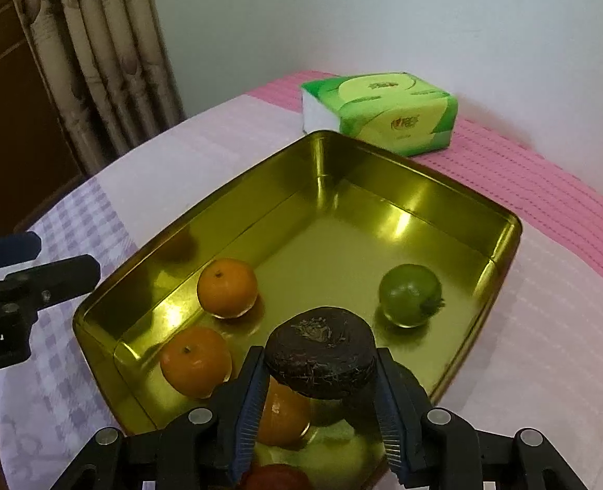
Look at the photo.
(1) how much further is the point at (87, 193) than the point at (520, 410) from the cam
A rough figure will do. Use a full sentence.
Solution: In this image, the point at (87, 193) is behind the point at (520, 410) by roughly 192 mm.
(2) Find which of the point at (133, 178) and the point at (359, 323) lies farther from the camera. Use a full sentence.
Solution: For the point at (133, 178) versus the point at (359, 323), the deeper object is the point at (133, 178).
(3) how far away is the point at (467, 83) from the camera in this shot
A rough figure will do. Use a full sentence.
Solution: The point at (467, 83) is at a depth of 332 mm.
(4) From the camera, how far is the point at (326, 41)? A rough figure will do. Use a full sentence.
Solution: The camera is separated from the point at (326, 41) by 456 mm.
